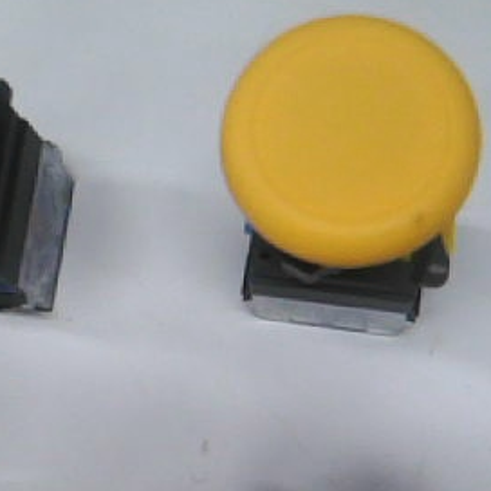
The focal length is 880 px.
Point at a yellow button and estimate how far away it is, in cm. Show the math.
Pixel: (351, 132)
Edges: (222, 141), (479, 141)
Span in pixels = 479 − 222 = 257 px
True span ≈ 3.8 cm
Distance = focal length × true span / span in pixels = 880 × 3.8 / 257 = 13.0 cm
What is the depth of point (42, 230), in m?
0.19
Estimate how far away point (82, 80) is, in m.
0.21
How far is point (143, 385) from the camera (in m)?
0.20
